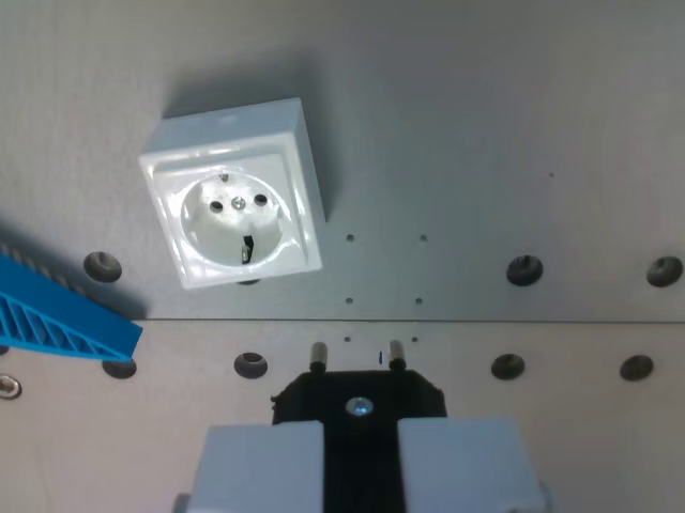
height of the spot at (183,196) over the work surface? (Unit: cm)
5.1 centimeters.
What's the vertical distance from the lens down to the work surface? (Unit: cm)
28.6 centimeters.
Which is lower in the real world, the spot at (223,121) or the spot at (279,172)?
The spot at (223,121).
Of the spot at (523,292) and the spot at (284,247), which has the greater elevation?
The spot at (284,247).
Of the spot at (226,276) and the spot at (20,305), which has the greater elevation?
The spot at (226,276).
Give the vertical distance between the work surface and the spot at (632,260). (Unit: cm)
0.0 centimeters.
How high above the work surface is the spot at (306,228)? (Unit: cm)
4.9 centimeters.
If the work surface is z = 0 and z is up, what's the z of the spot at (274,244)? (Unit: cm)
4.8 centimeters.
